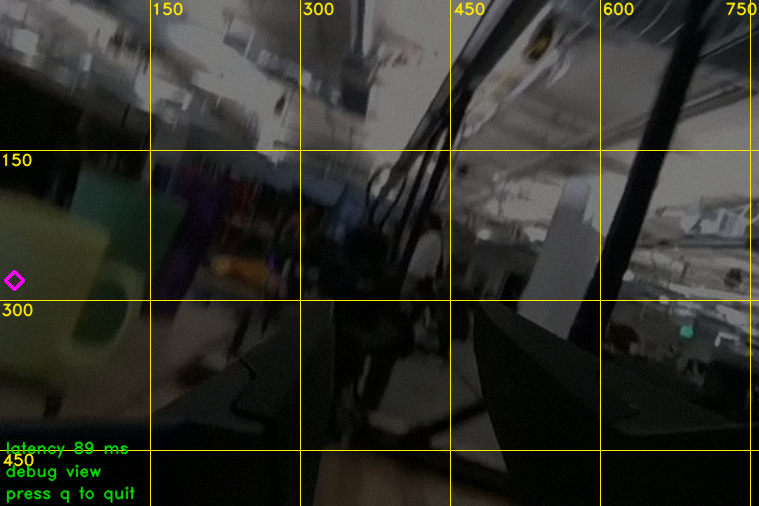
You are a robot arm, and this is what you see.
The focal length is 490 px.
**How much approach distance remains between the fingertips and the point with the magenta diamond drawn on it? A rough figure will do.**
0.14 m.

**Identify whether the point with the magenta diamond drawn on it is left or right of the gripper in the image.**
Left, that's it.

